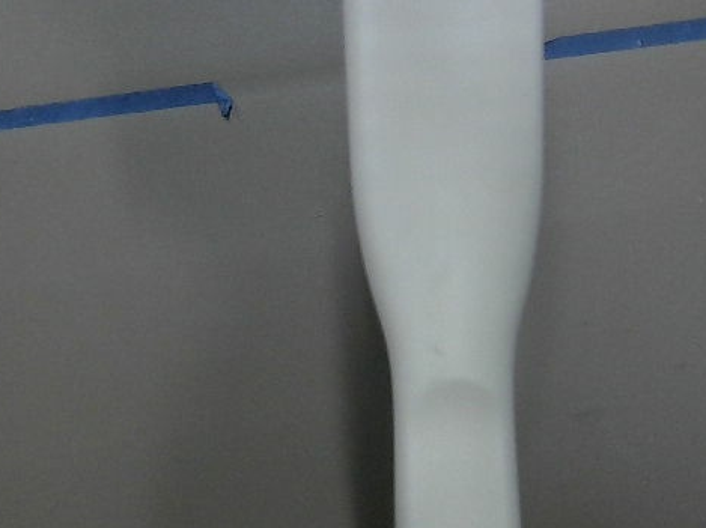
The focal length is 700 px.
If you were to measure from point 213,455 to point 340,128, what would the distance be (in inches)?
6.59

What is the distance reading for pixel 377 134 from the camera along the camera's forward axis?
14.8 cm

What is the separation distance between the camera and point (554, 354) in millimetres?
325

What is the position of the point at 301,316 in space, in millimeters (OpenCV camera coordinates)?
(-24, 25, 335)

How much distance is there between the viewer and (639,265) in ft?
1.050

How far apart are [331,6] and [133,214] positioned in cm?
13.8

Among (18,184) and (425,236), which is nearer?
(425,236)

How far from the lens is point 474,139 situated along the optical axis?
146 mm

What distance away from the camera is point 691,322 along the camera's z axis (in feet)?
1.047

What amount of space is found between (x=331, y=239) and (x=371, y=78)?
187mm

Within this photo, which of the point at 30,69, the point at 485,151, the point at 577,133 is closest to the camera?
the point at 485,151

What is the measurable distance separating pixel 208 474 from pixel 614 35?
0.284m

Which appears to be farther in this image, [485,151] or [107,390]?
[107,390]

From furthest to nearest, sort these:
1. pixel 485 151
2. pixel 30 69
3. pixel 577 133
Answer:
pixel 30 69, pixel 577 133, pixel 485 151

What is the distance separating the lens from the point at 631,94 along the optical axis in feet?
1.039

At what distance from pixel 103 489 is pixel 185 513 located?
0.042m

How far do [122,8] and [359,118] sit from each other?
0.236 meters

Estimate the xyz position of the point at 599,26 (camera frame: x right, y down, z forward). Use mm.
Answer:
(116, -112, 317)

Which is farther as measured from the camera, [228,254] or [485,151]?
[228,254]

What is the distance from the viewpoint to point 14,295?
34.7cm

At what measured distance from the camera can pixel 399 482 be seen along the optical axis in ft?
0.498

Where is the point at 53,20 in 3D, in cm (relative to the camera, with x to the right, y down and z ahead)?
(-14.5, -11.8, 33.9)

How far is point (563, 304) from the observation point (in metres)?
0.324
